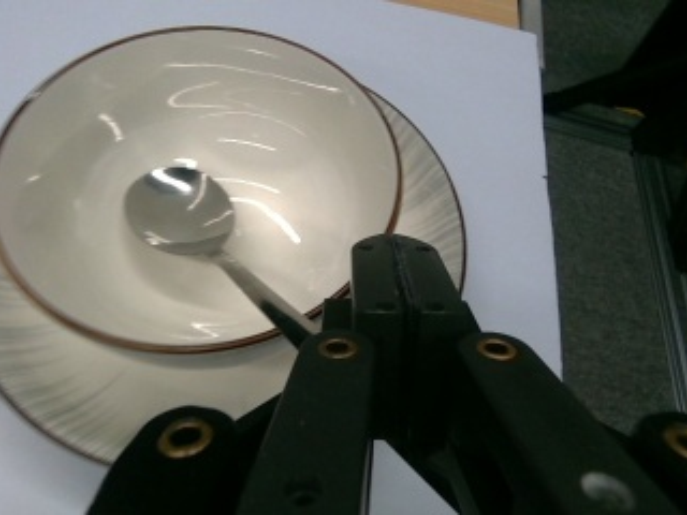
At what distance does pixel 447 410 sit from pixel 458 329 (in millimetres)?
15

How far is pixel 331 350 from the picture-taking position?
7.5cm

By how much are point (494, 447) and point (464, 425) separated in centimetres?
1.3

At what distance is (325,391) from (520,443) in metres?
0.025

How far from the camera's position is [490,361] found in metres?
0.070

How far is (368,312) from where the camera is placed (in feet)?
0.268

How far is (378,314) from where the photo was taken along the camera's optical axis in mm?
82

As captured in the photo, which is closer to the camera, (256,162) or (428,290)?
(428,290)

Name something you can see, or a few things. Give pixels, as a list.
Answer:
- bowl [217,106]
- spoon [179,211]
- plate [33,363]

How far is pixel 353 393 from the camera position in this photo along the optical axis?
0.209 ft

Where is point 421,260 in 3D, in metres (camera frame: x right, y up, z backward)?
(0.018, -0.001, -0.104)

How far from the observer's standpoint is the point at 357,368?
0.226ft

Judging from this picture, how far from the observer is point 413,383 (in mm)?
83

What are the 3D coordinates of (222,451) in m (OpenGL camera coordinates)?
(-0.015, -0.024, -0.058)

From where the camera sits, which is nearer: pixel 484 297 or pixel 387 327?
pixel 387 327

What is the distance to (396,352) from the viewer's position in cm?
8.3

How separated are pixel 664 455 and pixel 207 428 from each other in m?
0.057

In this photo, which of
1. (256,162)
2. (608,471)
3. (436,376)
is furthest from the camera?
(256,162)
